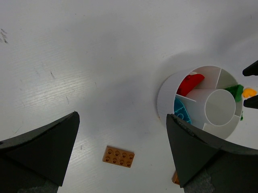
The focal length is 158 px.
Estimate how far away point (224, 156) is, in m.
0.062
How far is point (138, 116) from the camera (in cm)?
35.1
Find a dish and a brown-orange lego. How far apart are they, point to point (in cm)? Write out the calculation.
Dish: pixel (166, 96), depth ≈ 29.9 cm
Brown-orange lego: pixel (118, 156), depth ≈ 33.7 cm
Offset across the image ≈ 15.9 cm
Depth offset = 33.7 - 29.9 = 3.8 cm
Distance = sqrt(offset across the image^2 + depth offset^2) = sqrt(15.9^2 + 3.8^2) = 16.3 cm
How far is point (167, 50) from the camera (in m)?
0.359
